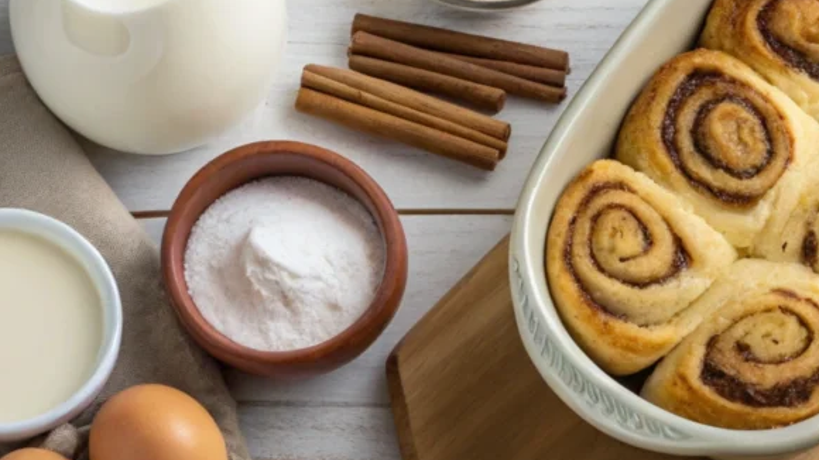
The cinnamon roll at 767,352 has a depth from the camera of 63.6 cm.
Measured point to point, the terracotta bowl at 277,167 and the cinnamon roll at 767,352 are 17.9 cm apart.
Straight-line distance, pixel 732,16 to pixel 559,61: 7.8 cm.
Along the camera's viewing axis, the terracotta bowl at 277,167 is 69.5 cm out.
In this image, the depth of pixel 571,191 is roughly 65.0 cm.
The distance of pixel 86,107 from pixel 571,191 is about 16.4 cm.
